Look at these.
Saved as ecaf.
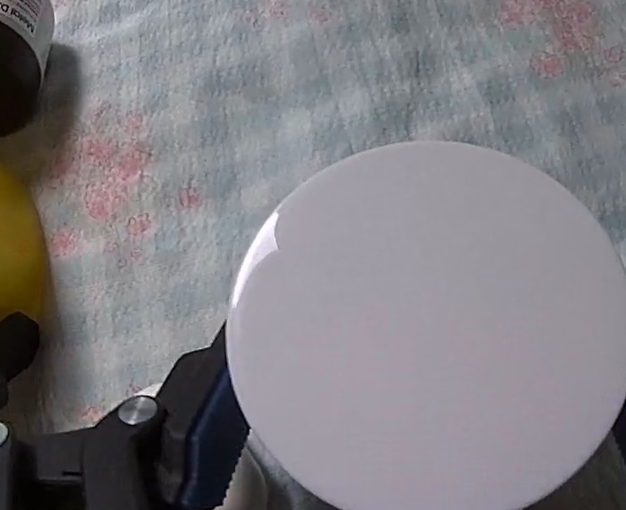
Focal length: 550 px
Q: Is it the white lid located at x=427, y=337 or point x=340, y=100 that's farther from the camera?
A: Point x=340, y=100
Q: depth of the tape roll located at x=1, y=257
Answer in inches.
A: 5.3 inches
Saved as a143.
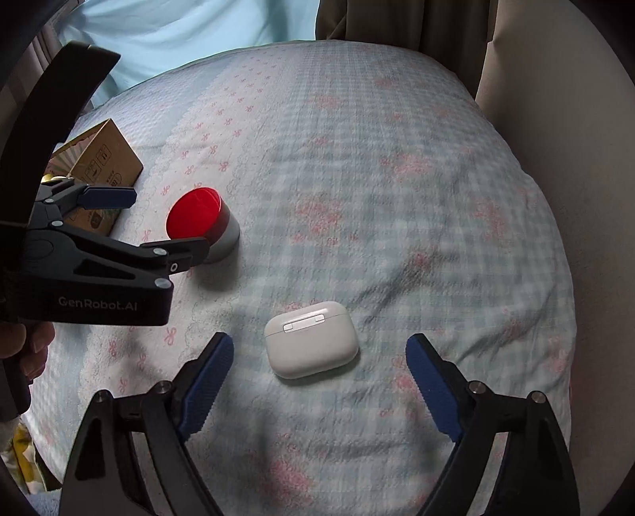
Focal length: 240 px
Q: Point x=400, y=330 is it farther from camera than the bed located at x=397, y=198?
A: No
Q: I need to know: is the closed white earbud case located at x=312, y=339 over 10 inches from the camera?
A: No
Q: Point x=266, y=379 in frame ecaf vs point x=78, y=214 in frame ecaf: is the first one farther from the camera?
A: No
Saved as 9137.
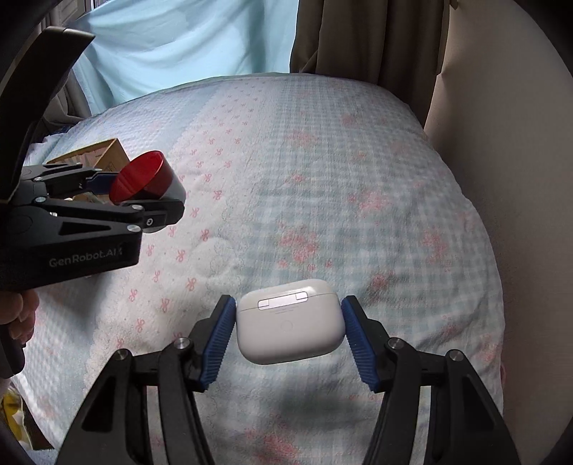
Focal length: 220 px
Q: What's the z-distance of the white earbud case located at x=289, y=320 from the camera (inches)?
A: 4.0 inches
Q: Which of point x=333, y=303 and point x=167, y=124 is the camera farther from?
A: Point x=167, y=124
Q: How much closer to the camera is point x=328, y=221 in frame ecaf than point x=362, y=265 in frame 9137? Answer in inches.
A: 4.7 inches
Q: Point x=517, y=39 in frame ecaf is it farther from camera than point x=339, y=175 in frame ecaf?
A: Yes
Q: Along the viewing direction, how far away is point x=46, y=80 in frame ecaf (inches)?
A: 7.3 inches
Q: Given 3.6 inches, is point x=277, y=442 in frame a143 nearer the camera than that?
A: No
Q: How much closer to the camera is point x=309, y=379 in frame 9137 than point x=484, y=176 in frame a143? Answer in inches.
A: 1.8 inches
